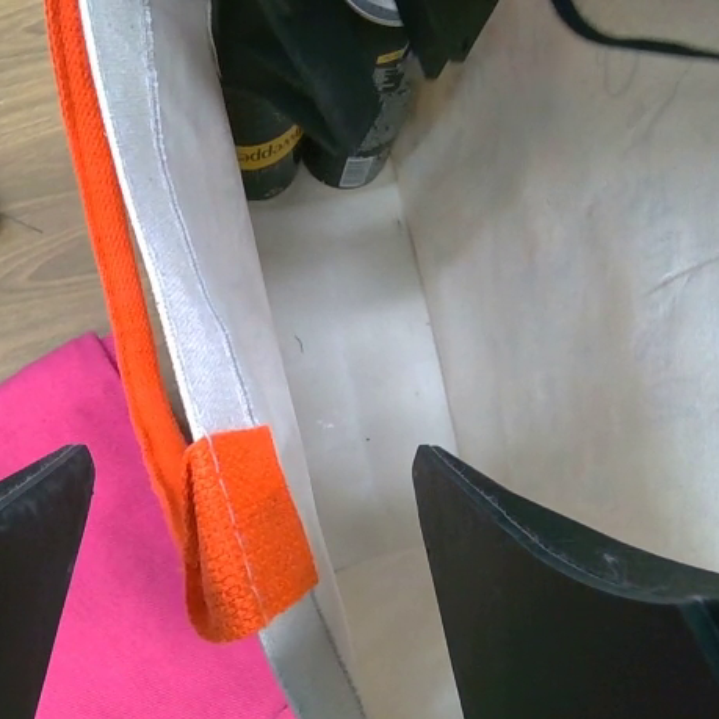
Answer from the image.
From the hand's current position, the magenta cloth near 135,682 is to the left.
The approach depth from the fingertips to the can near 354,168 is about 0.254 metres.
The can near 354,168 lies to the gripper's right.
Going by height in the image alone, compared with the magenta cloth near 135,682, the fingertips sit higher.
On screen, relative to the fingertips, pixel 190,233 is higher.
